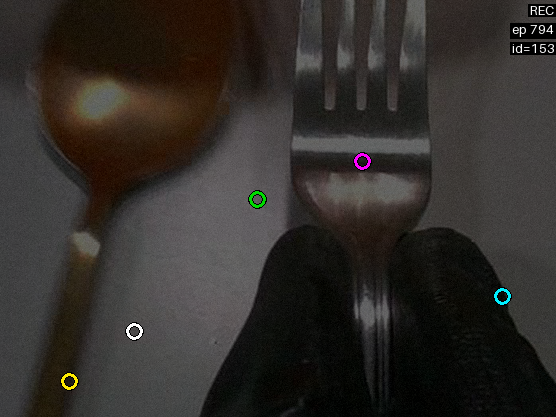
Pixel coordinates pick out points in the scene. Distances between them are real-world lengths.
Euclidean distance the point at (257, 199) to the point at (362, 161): 0.9 in
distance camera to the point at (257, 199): 4.7 in
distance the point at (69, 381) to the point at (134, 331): 0.5 in
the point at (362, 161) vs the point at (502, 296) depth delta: 0.9 in
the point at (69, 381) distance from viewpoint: 4.2 in
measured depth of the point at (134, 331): 4.3 in
